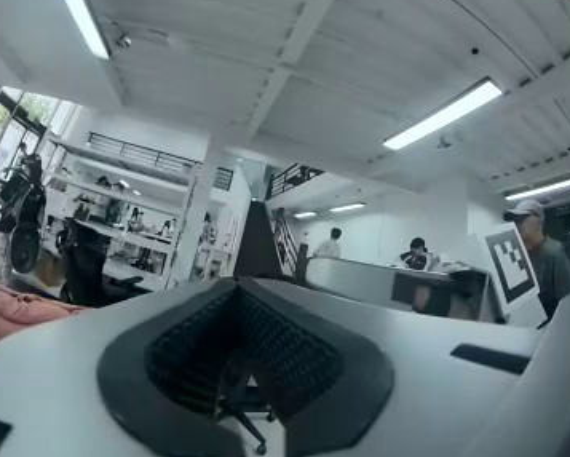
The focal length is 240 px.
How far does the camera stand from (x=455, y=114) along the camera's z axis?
1.595 meters

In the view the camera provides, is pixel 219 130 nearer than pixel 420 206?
Yes

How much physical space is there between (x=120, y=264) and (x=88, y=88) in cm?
261.6

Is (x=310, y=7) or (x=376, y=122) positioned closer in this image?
(x=310, y=7)

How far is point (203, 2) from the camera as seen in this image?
1.170 metres

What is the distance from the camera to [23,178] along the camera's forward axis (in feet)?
4.926

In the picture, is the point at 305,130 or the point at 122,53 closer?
the point at 122,53

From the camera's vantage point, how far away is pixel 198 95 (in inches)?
96.40

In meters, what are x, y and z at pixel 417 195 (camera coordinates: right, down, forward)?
(2.346, -0.473, 4.156)

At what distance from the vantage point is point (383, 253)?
473.7 centimetres

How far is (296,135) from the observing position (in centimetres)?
319.2

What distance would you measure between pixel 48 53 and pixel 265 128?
10.429ft

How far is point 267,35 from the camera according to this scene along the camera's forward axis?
1.509 metres

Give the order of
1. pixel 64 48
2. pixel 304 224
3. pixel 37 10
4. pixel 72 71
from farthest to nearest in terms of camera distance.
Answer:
pixel 304 224, pixel 72 71, pixel 64 48, pixel 37 10

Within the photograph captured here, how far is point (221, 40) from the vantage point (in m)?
1.570

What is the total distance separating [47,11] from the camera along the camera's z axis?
962mm

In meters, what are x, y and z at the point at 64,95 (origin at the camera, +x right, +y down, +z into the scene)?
(-3.252, -1.802, 2.250)

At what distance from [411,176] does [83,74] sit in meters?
5.322

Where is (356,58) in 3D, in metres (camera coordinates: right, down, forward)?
(0.663, -1.346, 1.672)

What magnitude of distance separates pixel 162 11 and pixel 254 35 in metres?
0.816

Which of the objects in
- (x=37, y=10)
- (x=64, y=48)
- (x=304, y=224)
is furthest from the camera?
(x=304, y=224)

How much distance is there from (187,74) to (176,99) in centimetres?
64.8

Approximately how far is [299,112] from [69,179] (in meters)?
2.816
